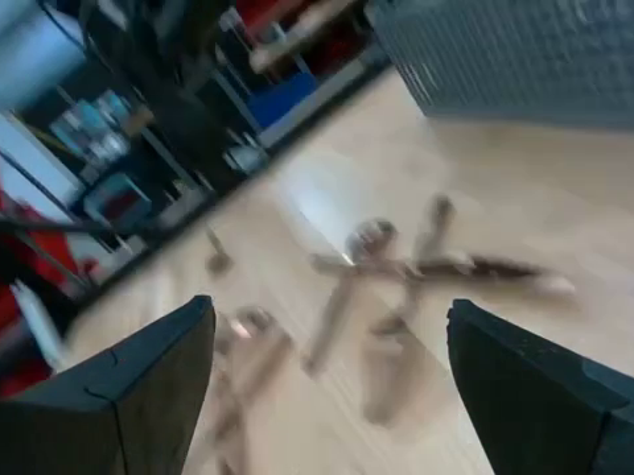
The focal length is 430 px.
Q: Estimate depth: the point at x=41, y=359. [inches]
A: 27.8 inches
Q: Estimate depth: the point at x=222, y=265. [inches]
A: 21.4 inches
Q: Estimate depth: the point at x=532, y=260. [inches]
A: 10.5 inches
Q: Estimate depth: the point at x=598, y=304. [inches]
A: 8.8 inches
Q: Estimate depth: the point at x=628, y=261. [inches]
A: 9.1 inches
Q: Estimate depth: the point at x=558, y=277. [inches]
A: 9.8 inches
